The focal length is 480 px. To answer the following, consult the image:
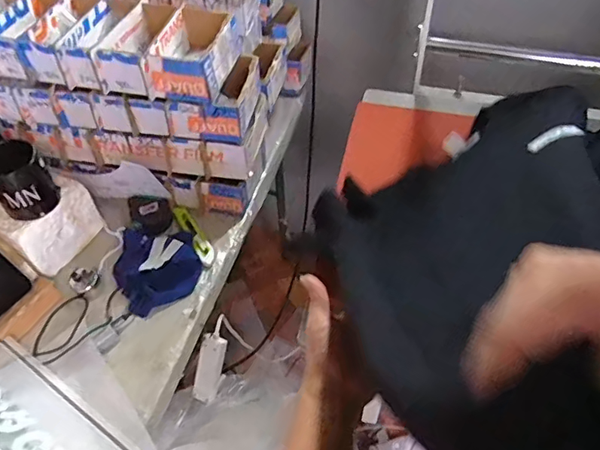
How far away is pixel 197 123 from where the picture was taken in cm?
82.6

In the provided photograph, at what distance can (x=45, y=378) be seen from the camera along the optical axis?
0.745 meters

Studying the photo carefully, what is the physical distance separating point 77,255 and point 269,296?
3.094 ft

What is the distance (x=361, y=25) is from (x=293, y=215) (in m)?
0.657

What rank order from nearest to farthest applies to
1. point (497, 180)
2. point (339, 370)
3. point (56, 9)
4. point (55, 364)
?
point (339, 370) → point (497, 180) → point (55, 364) → point (56, 9)

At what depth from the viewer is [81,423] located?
2.304 ft

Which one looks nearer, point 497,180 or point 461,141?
point 497,180

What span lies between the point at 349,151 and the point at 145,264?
47.4 centimetres

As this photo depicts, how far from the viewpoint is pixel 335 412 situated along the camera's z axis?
17.24 inches

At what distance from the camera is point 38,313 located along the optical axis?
793 mm

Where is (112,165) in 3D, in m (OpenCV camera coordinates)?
(-0.347, -0.111, 0.929)

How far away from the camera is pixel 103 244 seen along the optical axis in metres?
0.927

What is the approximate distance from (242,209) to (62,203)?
30.1 cm

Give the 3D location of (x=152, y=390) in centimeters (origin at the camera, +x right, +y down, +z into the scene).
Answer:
(-21.3, 24.1, 72.2)

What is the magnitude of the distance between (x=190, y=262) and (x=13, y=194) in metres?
0.278

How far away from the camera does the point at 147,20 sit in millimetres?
847

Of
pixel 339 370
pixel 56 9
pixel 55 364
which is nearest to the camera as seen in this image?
pixel 339 370

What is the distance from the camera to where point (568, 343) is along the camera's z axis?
0.627ft

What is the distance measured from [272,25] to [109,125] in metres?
0.460

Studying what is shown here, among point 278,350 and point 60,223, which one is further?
point 278,350

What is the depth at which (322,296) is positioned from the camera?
504 mm

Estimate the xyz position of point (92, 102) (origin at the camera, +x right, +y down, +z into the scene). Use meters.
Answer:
(-0.342, -0.202, 0.829)
